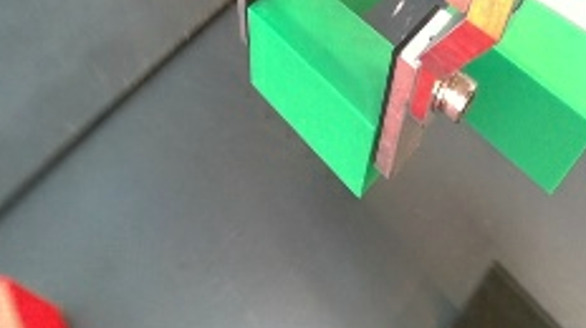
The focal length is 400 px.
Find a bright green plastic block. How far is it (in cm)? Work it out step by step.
Location: (314, 54)
Opposite edges: (252, 17), (384, 38)
Size in the image = sqrt((384 - 252)**2 + (38 - 17)**2) = 134 px
True size ~ 5.1 cm
Distance = focal length * true size / size in the image = 400 * 5.1 / 134 = 15.2 cm
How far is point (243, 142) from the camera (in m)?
0.306
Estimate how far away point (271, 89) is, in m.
0.168
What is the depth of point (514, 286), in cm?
20.4
